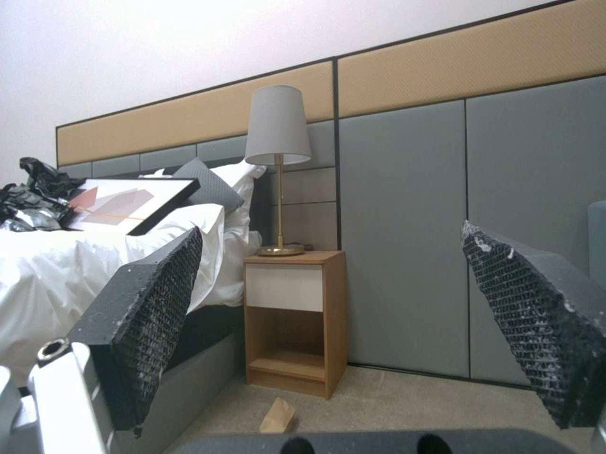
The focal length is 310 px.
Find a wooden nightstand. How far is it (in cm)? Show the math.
Position in the image: (281, 363)
Edge pixels: (245, 327), (346, 324)
Span in the image = √((346 − 245)² + (327 − 324)²) = 101 px
Actual span ≈ 47.4 cm
Distance = focal length × actual span ÷ span in the image = 310 × 47.4 ÷ 101 = 145.5 cm
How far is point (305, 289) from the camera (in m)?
1.260
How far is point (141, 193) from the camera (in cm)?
127.4
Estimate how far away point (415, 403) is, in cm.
119.0
